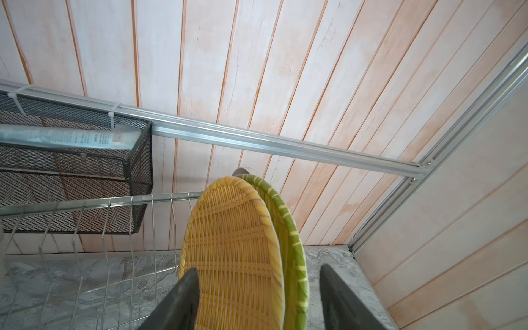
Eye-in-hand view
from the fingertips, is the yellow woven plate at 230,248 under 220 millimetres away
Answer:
Yes
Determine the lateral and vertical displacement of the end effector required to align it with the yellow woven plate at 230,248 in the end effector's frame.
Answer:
30 millimetres to the left; 64 millimetres down
